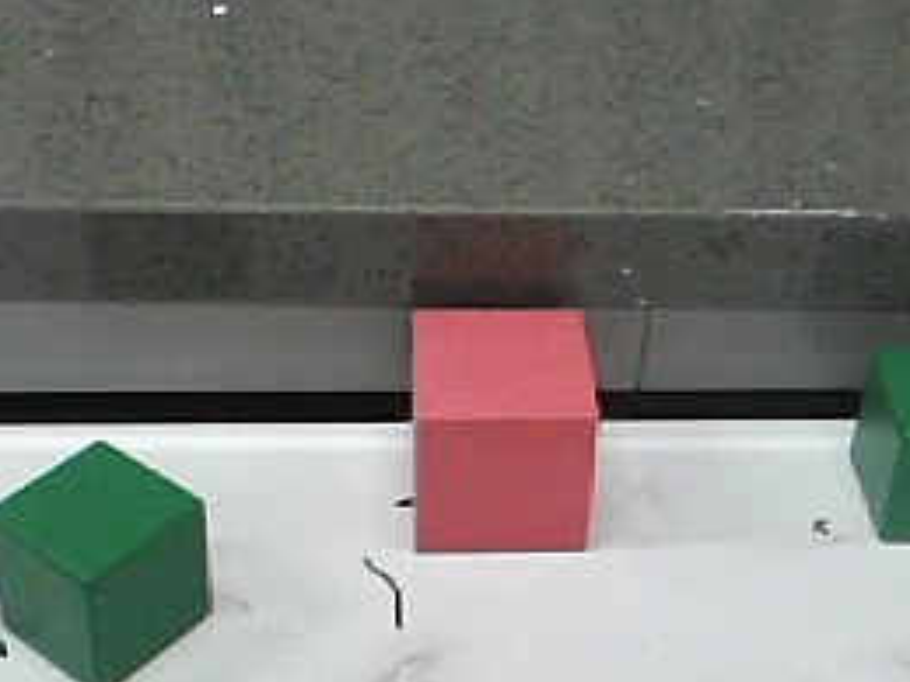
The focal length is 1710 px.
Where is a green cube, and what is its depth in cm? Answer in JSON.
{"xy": [96, 547], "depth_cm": 50.9}
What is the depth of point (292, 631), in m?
0.55
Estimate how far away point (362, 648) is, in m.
0.55
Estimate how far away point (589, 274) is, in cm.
60.1
